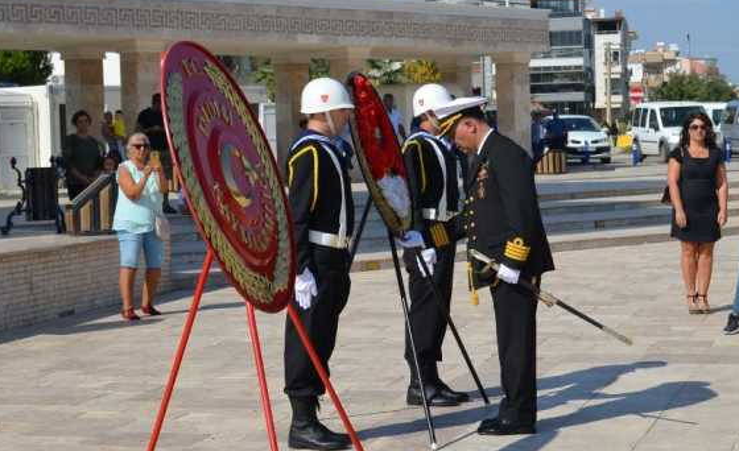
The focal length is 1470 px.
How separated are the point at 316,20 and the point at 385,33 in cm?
180

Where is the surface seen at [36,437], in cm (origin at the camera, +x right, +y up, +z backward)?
(-184, -117, -817)

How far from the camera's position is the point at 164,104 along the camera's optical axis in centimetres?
582

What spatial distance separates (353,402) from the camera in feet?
29.5

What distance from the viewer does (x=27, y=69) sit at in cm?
6177

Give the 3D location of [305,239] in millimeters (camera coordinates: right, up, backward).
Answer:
(-329, -71, -7573)

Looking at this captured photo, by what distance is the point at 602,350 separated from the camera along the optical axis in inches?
427

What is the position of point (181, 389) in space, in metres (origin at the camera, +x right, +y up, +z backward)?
(-1.23, -1.07, -9.65)

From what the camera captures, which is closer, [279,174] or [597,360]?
[279,174]

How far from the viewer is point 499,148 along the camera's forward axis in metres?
7.87

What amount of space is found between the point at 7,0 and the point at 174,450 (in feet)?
49.5

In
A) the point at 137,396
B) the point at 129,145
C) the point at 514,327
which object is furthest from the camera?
the point at 129,145

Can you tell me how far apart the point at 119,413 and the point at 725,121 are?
3565 cm

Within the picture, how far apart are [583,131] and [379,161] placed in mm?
32769

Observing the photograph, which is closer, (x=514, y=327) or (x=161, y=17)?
(x=514, y=327)

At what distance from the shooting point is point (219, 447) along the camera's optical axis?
25.5ft

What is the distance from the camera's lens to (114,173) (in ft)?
51.5

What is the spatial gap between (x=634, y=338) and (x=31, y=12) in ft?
43.4

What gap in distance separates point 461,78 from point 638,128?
12436mm

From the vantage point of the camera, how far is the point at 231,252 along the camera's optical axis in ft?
19.7

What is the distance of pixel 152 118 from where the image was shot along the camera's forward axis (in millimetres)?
19400

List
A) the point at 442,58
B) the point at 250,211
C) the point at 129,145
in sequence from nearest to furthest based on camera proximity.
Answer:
the point at 250,211, the point at 129,145, the point at 442,58

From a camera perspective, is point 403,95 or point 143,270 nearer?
point 143,270
